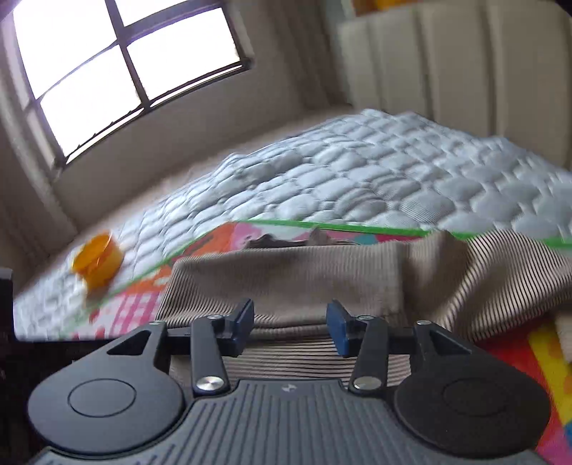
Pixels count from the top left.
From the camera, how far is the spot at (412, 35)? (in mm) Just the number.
458
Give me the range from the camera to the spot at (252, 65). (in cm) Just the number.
133.4
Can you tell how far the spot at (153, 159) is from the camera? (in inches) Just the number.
53.4
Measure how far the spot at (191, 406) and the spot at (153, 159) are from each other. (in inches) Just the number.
63.1
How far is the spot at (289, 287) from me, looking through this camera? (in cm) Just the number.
25.9
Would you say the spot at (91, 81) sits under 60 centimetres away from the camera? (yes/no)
no
